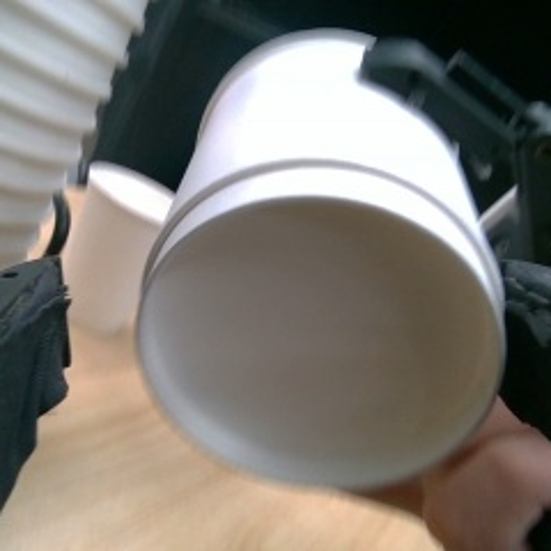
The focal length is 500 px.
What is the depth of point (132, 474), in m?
0.282
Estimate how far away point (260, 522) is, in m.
0.301
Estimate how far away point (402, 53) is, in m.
0.124
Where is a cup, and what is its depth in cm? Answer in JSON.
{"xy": [118, 223], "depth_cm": 34.2}
